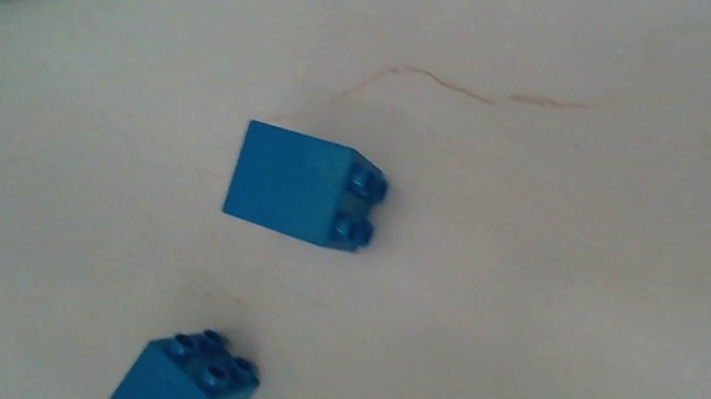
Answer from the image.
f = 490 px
| max dimension of the blue lego at pixel 301,185 | 46 millimetres. |
| range to the blue lego at pixel 301,185 | 151 millimetres. |
| estimated width of the blue lego at pixel 301,185 | 30 millimetres. |
| the small blue studded plastic brick at pixel 186,374 distance from viewpoint | 159 millimetres. |
